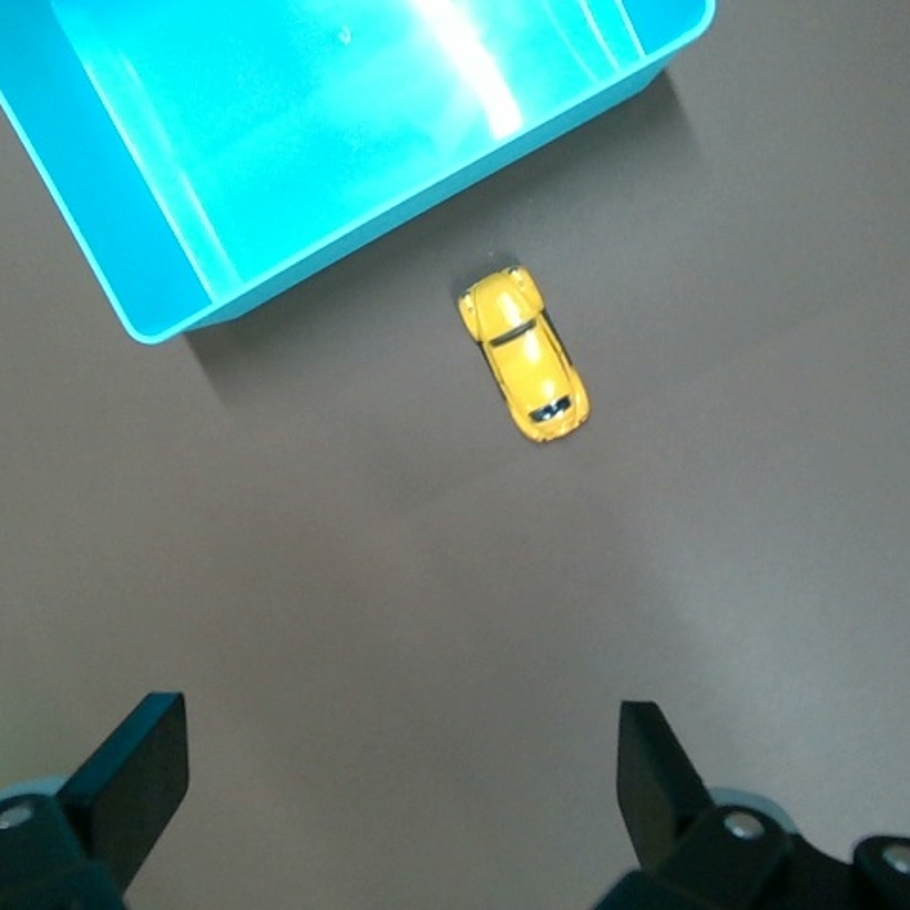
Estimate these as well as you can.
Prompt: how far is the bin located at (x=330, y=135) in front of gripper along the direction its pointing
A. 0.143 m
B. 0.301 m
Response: B. 0.301 m

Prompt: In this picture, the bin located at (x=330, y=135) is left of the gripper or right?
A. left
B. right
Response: A. left

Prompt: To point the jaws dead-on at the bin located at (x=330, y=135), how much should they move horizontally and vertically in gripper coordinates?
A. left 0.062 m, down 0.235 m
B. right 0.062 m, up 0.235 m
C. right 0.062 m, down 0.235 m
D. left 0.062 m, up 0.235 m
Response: D. left 0.062 m, up 0.235 m

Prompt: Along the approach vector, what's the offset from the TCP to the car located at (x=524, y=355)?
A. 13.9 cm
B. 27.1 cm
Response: B. 27.1 cm

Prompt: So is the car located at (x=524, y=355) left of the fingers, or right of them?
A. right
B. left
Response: A. right

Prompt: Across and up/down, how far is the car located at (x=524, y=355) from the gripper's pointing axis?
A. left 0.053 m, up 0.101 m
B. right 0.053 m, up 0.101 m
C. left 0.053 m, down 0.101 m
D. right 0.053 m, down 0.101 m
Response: B. right 0.053 m, up 0.101 m

